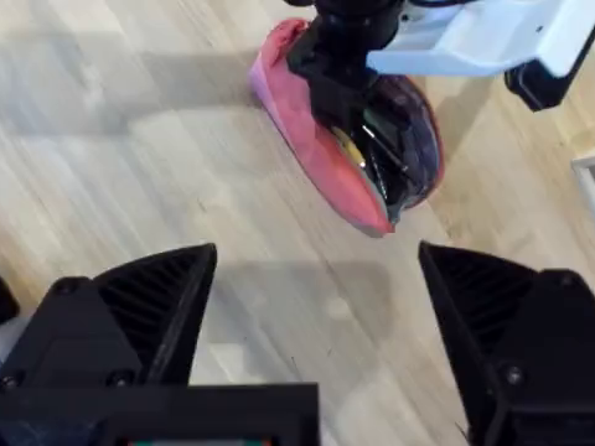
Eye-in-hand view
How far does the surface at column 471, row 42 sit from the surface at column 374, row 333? 330mm
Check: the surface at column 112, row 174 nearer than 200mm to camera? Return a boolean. false
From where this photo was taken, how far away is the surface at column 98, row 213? 460mm
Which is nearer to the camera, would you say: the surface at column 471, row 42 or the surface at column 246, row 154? the surface at column 471, row 42
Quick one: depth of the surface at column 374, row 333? 491mm
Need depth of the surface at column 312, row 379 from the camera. 484mm
